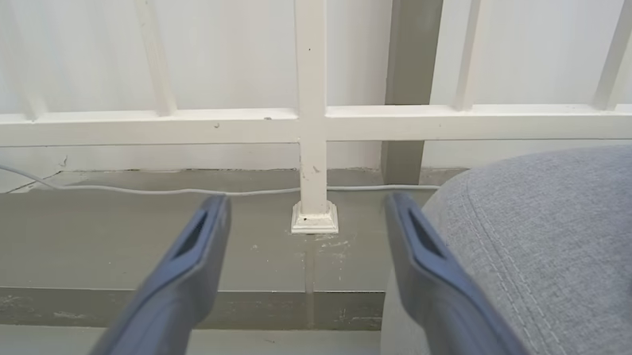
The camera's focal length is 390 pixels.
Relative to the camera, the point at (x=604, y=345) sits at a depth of 13.9 cm.
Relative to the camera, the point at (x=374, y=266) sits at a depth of 53.3 cm.
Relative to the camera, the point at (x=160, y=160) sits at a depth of 82.2 cm.
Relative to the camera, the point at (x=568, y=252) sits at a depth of 17.5 cm.
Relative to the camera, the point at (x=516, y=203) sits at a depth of 21.6 cm.
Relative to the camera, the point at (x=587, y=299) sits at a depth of 15.4 cm.
